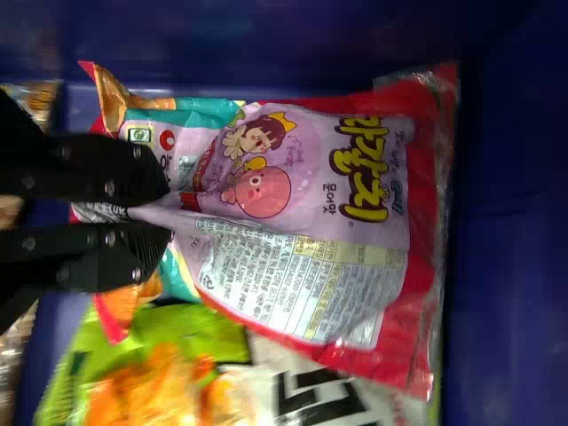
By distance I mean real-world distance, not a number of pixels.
[INFO] point (x=281, y=311) to point (x=32, y=370) straight line: 7.3 inches
[INFO] point (x=519, y=193) to point (x=162, y=139) straight line: 6.8 inches
[INFO] point (x=518, y=266) to point (x=350, y=114) straight line: 4.4 inches
[INFO] estimated depth of point (x=519, y=193): 5.9 inches
